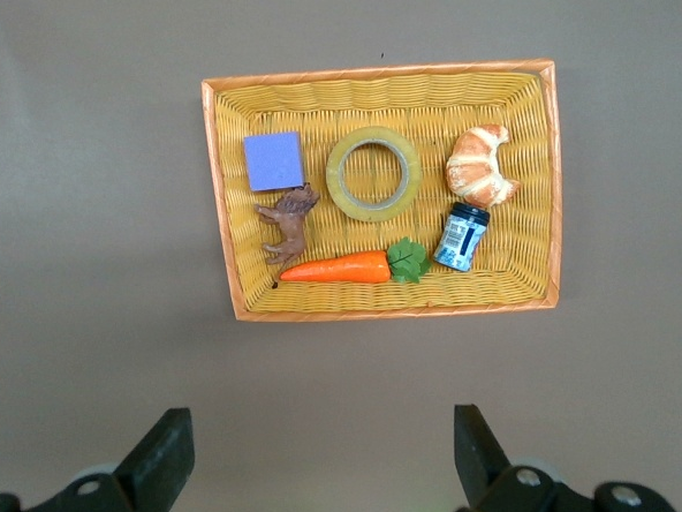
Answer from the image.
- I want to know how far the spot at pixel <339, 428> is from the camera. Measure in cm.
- 63.2 centimeters.
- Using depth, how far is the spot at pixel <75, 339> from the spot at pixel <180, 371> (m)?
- 0.152 meters.
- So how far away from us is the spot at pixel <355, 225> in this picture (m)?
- 0.579 meters.
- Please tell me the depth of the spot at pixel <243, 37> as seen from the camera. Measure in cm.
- 54.8 centimeters.
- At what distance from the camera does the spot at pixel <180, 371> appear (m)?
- 0.628 meters.
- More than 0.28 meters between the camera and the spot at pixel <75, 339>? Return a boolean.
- True
